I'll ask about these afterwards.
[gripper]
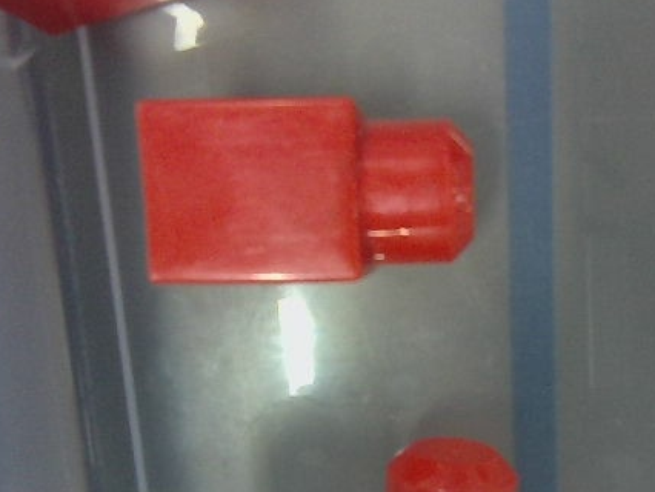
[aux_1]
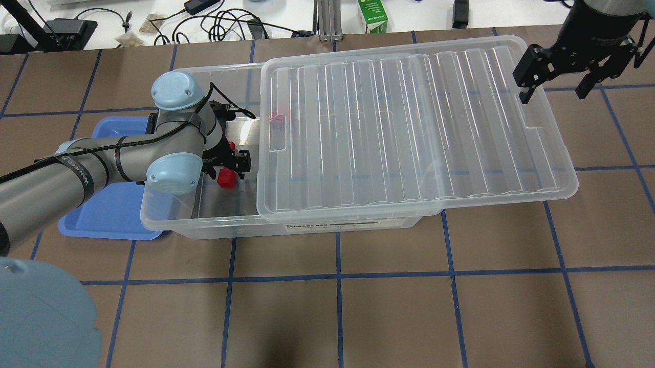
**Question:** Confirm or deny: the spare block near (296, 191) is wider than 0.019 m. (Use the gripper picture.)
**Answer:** Yes.

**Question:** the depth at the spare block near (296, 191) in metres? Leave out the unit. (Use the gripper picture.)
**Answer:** 0.118

